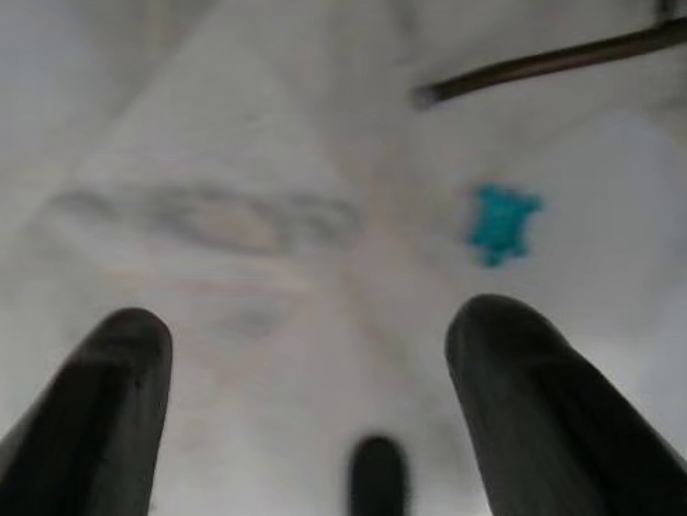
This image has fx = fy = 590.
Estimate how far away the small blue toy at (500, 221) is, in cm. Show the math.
Physical span: about 9.5 cm
Edge pixels: (487, 267), (510, 189)
Apparent span = sqrt((510 - 487)^2 + (267 - 189)^2) = 81 px
Depth = focal length * physical span / apparent span = 590 * 9.5 / 81 = 69.2 cm
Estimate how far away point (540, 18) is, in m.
0.75
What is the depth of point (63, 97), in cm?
79.9
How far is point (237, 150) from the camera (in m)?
0.73
